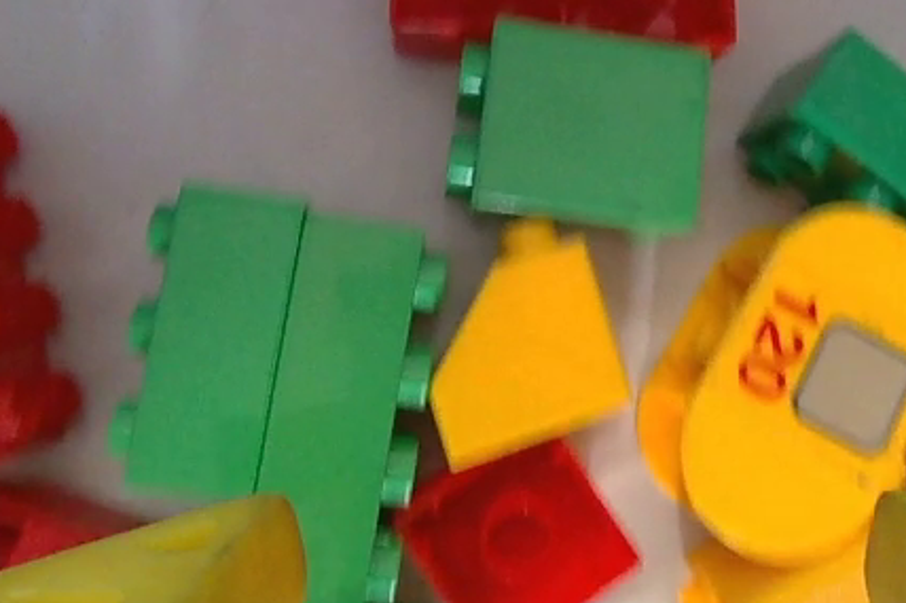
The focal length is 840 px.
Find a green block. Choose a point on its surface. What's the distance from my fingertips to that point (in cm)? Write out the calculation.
Where the fingertips would meet: at (584, 537), depth ~ 9.4 cm
Green block: at (593, 121), depth ~ 14.1 cm
Ahead = object depth - fingertip depth = 14.1 - 9.4 = 4.7 cm
Right of the fingertips ~ 0.2 cm
Down from the fingertips ~ -5.3 cm
Total distance = sqrt(ahead**2 + right**2 + down**2) = sqrt(4.7**2 + 0.2**2 + (-5.3)**2) = 7.1 cm
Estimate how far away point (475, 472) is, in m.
0.14
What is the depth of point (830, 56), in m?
0.15
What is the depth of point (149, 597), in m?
0.07
